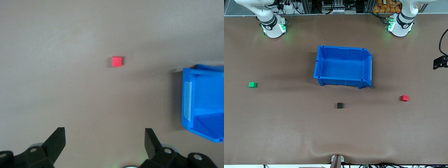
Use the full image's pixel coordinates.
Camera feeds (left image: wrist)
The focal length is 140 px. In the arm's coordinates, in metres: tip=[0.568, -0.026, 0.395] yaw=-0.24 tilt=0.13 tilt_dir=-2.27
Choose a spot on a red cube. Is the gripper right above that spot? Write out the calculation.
Red cube: at (116, 62)
Where the gripper would land: (115, 82)
Offset right in the image ≈ 0.005 m
Offset up in the image ≈ 0.076 m
Image right, in the arm's axes = (cos(yaw), sin(yaw)) = (cos(-0.24), sin(-0.24)) = (0.971, -0.238)
Image up, in the arm's axes = (-sin(yaw), cos(yaw)) = (0.238, 0.971)
Move = offset right × image right + offset up × image up = 0.005 × (0.971, -0.238) + 0.076 × (0.238, 0.971) = (0.023, 0.073) m
Goal = tip + move = (0.568, -0.026) + (0.023, 0.073) = (0.591, 0.047) m
Distance to move = √(0.023² + 0.073²) = 0.077 m
Lined up (within 0.02 m)? 0.077 ≥ 0.02, so no
